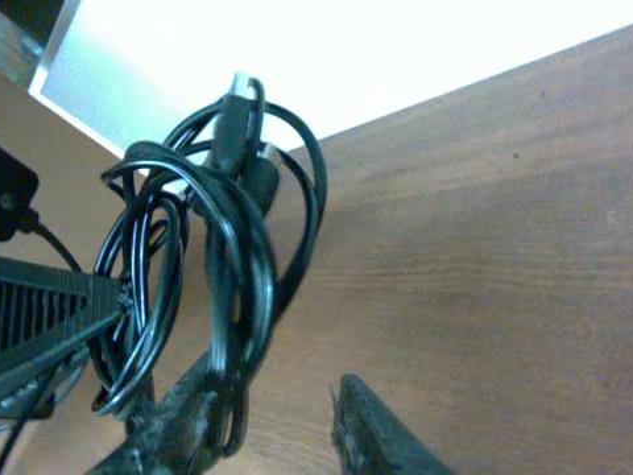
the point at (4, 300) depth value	6 inches
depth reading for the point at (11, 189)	8 inches
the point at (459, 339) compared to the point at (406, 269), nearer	the point at (459, 339)
